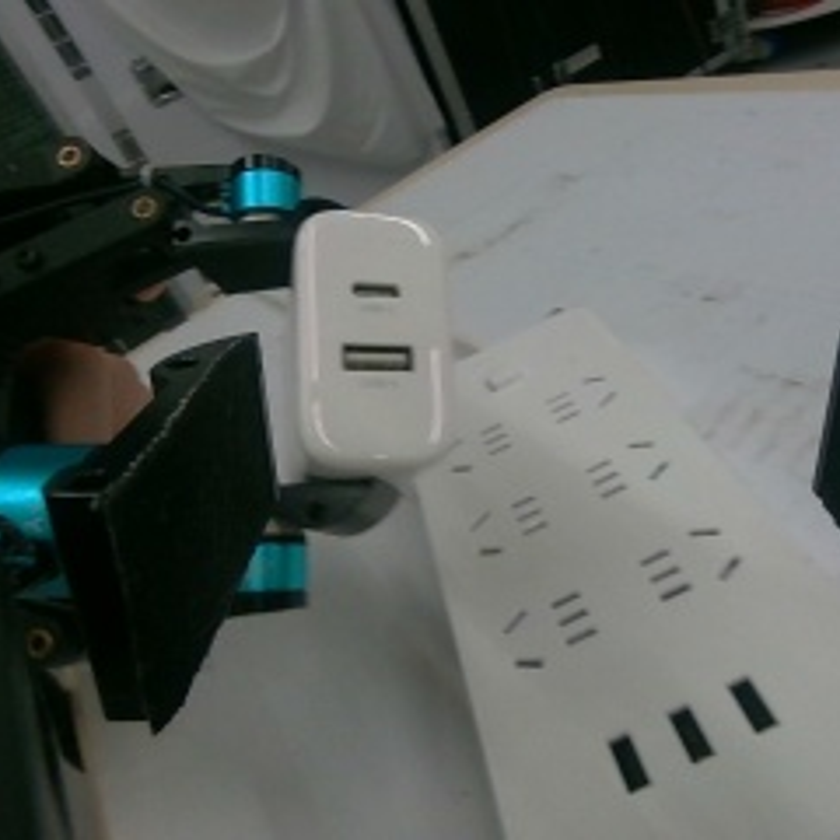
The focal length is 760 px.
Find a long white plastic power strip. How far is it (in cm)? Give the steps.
Position in the image: (621, 579)
Endpoints: (485, 753), (771, 522)
Apparent size = sqrt((771 - 485)^2 + (753 - 522)^2) = 368 px
Physical size: about 8.8 cm
Depth = focal length * physical size / apparent size = 760 * 8.8 / 368 = 18.2 cm
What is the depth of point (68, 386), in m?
0.189
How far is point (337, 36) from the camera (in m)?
1.680
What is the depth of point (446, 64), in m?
1.811
